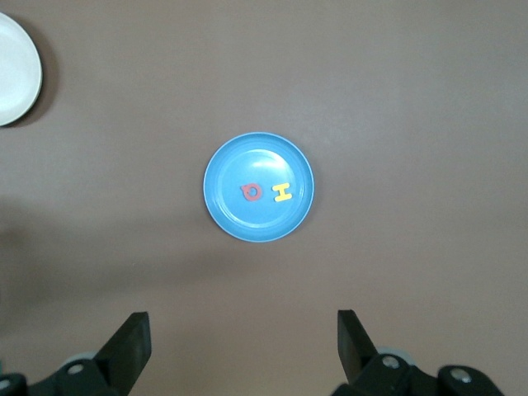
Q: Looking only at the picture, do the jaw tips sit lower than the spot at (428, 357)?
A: no
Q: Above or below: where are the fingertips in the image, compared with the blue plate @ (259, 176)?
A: below
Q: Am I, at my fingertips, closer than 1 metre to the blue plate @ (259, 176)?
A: yes
